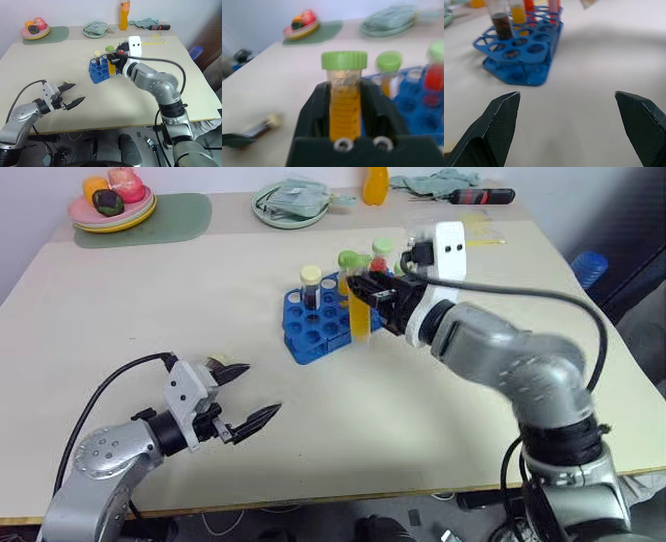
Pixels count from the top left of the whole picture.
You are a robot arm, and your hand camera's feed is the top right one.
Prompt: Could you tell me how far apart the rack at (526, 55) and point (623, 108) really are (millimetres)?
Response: Around 153 millimetres, point to point.

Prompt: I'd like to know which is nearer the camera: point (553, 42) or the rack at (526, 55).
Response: The nearer one is the rack at (526, 55).

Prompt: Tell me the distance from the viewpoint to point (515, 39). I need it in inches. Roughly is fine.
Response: Close to 9 inches.

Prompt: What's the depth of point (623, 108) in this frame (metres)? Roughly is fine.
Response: Close to 0.09 metres.

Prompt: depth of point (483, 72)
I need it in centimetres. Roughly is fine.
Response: The camera is 25 centimetres from point (483, 72).

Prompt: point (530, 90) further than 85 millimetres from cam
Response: Yes

